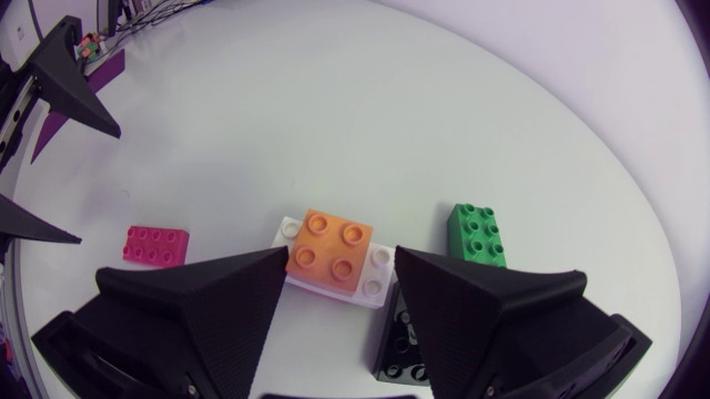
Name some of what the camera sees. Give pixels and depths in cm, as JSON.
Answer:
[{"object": "green brick", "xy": [477, 232], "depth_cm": 14.5}, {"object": "orange brick", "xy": [328, 246], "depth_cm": 10.7}, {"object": "longer white brick", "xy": [378, 275], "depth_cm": 12.0}, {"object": "black brick", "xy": [401, 339], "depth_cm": 11.7}]

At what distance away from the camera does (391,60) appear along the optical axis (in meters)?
0.300

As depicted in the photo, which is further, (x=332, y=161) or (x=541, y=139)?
(x=541, y=139)

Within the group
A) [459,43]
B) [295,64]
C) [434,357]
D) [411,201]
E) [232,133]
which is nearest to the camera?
[434,357]

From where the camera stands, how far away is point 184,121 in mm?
234

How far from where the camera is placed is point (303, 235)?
0.357 feet

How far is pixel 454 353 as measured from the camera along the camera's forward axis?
6.3cm

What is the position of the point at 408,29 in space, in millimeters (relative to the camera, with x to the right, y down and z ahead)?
(110, -275, 371)

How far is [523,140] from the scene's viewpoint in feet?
0.762

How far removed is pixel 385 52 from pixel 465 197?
23.4 centimetres

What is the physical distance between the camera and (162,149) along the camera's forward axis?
212 millimetres

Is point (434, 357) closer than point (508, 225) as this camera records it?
Yes

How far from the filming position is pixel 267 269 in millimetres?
95

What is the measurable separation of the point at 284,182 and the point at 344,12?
40.2cm

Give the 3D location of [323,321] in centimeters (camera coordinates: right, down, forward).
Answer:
(-1.4, 8.3, 13.9)

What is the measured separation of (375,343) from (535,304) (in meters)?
0.117

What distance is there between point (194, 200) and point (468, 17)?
0.511m

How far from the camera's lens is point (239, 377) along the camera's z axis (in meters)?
0.065
